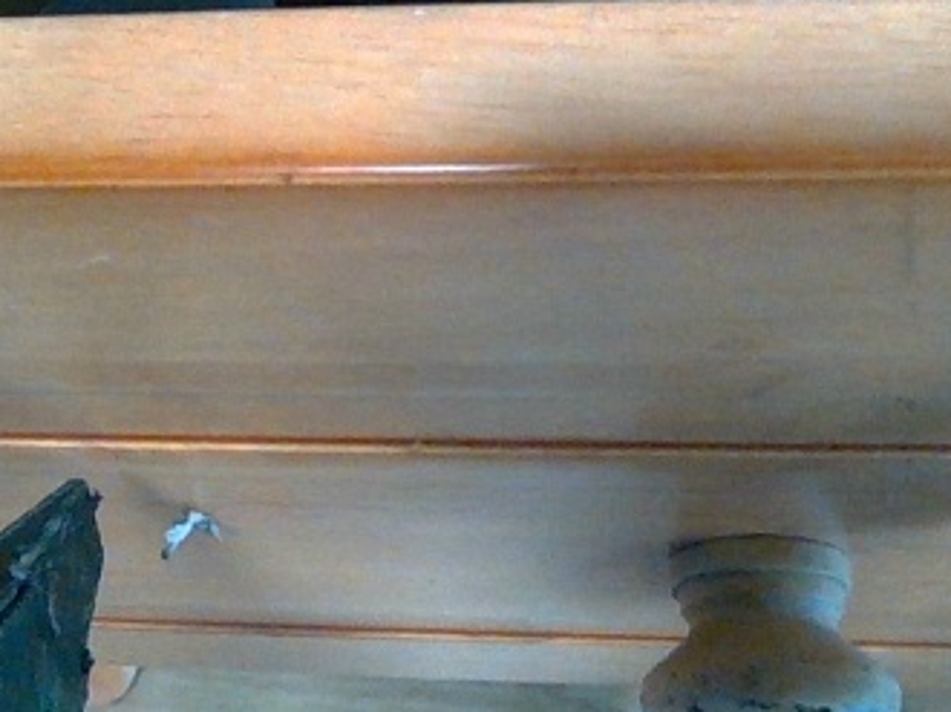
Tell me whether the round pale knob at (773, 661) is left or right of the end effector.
Right.
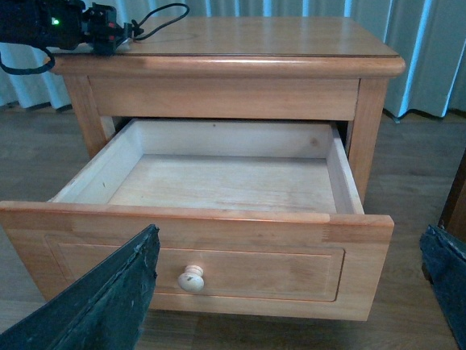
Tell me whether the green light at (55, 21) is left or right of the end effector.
Left.
